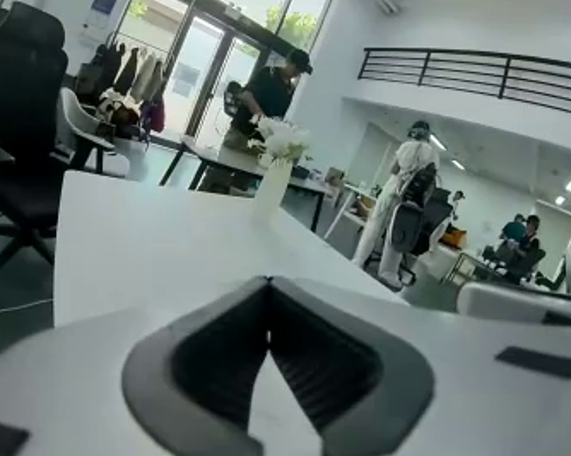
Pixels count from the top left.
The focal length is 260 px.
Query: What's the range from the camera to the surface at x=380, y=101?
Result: It's roughly 448.0 centimeters from the lens.
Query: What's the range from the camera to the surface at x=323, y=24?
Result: It's roughly 407.1 centimeters from the lens.
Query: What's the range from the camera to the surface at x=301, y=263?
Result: It's roughly 62.6 centimeters from the lens.
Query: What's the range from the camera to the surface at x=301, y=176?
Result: It's roughly 207.5 centimeters from the lens.
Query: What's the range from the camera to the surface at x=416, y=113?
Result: It's roughly 471.0 centimeters from the lens.
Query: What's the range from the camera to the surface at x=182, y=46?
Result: It's roughly 314.6 centimeters from the lens.
